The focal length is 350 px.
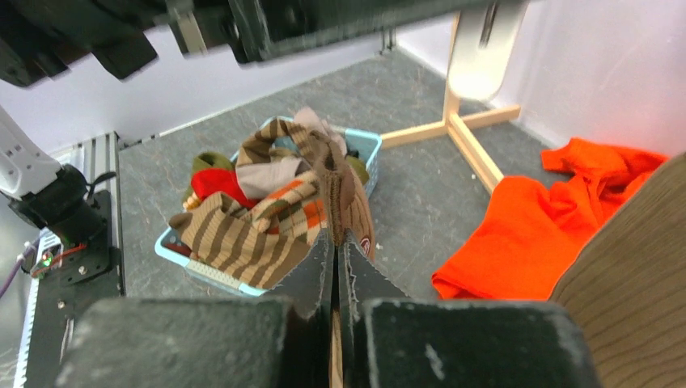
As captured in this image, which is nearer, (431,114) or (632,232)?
(632,232)

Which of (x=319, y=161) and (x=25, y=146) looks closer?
(x=319, y=161)

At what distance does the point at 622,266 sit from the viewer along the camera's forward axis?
0.518 ft

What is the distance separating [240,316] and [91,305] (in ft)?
1.92

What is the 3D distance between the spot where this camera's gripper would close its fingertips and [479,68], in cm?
8.5

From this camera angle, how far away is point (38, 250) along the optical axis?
57.3 cm

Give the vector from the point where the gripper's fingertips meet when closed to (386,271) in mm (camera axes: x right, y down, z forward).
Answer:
(62, 85, 320)

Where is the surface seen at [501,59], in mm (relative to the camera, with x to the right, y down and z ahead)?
(42, -35, 90)

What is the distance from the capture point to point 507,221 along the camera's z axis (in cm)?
44.4

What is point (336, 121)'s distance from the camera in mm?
715

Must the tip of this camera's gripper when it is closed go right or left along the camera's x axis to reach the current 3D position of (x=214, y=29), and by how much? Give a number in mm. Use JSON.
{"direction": "left", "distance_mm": 32}

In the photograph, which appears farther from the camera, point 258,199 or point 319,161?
point 258,199

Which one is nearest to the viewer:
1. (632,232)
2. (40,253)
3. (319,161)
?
(319,161)

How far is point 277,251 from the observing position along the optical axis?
1.312 ft

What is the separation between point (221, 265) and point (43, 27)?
29.3 cm

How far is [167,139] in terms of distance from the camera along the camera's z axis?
749 millimetres

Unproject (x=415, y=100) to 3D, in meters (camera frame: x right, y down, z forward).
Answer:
(0.155, -0.198, 0.731)

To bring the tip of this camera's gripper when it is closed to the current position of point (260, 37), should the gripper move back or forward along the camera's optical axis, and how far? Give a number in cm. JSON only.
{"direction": "back", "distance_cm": 5.5}

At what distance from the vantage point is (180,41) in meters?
0.09

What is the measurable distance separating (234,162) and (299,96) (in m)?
0.33

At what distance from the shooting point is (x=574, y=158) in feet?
1.63

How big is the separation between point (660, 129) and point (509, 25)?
0.53m

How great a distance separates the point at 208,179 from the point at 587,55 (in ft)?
1.87

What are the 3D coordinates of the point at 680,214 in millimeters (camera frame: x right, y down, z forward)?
(123, 7, 126)

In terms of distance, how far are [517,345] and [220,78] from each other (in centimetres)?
90.4

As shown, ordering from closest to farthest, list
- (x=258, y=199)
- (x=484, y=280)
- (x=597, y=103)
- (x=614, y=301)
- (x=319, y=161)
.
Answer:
(x=319, y=161) → (x=614, y=301) → (x=484, y=280) → (x=258, y=199) → (x=597, y=103)

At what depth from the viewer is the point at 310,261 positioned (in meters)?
0.10
